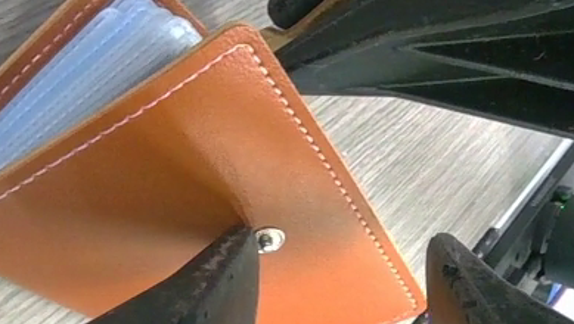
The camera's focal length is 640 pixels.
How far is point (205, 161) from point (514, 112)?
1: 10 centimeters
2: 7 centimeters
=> 2: 7 centimeters
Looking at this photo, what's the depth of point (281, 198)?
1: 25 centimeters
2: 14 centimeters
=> 2: 14 centimeters
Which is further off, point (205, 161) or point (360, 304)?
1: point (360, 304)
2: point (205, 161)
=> 1: point (360, 304)
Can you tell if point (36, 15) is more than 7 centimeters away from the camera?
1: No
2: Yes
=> 2: Yes
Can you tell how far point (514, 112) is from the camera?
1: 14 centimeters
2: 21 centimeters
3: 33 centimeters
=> 1: 14 centimeters
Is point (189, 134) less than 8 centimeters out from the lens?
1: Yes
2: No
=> 2: No
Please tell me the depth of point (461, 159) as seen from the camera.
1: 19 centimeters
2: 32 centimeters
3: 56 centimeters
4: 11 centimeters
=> 2: 32 centimeters
